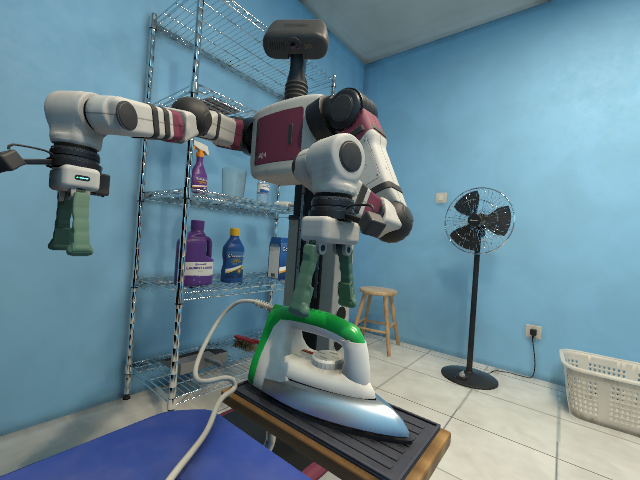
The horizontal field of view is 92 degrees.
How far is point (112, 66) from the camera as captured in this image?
52.70 inches

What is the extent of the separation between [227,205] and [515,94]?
2.100 metres

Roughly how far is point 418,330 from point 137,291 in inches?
79.49

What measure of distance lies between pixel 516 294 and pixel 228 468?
2.286 metres

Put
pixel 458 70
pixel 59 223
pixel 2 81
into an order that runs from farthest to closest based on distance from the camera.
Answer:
pixel 458 70
pixel 2 81
pixel 59 223

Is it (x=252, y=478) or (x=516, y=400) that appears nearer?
(x=252, y=478)

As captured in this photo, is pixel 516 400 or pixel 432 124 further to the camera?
pixel 432 124

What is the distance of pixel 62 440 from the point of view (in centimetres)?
112.9

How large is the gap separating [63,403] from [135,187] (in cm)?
95.3

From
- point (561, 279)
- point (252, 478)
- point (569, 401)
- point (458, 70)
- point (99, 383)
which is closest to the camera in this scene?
point (252, 478)

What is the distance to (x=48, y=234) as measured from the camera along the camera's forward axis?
1202 millimetres

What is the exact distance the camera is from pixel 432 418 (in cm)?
144.9

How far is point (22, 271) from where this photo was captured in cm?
115.0

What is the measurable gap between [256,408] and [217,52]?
6.204 feet

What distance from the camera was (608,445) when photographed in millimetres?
1334

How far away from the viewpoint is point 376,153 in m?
0.658

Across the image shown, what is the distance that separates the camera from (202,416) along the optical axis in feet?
1.305

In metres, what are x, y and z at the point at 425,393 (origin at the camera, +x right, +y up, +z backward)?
(0.580, -0.844, -1.694)

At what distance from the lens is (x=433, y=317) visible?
7.961 feet

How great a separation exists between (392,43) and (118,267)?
8.645 feet

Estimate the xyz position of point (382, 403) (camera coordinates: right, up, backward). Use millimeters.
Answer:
(78, -204, -383)

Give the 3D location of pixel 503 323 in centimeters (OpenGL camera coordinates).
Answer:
(127.0, -57.8, -213.2)

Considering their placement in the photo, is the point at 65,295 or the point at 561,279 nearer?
the point at 65,295
